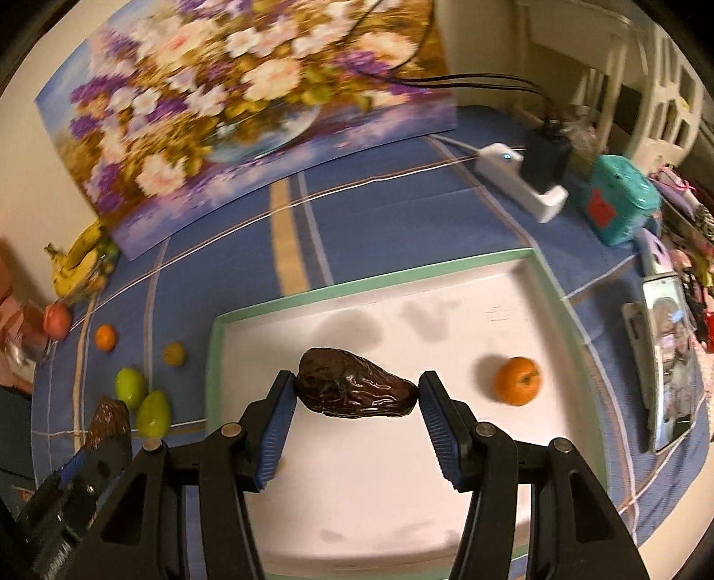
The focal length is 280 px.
**Question:** When you look at this photo, can you tell me which of the two, pixel <295, 329> or pixel <419, 518>, is positioned farther away from the camera that took it?
**Answer:** pixel <295, 329>

**Question:** Let me know how far beyond pixel <253, 464> pixel <579, 192> sits along the viewing direction. I need it in inches.
**Answer:** 8.0 inches

**Question:** Find the distance between pixel <253, 464> and pixel <419, 518>. I need it in inches.
**Answer:** 6.3 inches

**Question:** How far away does pixel <510, 424> sit from the point where this was shot in inches?
**Answer:** 6.5 inches

**Question:** What's the camera depth reading for pixel <526, 434> in inches?
**Answer:** 6.2 inches

**Question:** What's the depth of pixel <403, 501> in this frame in inches?
**Answer:** 6.0 inches

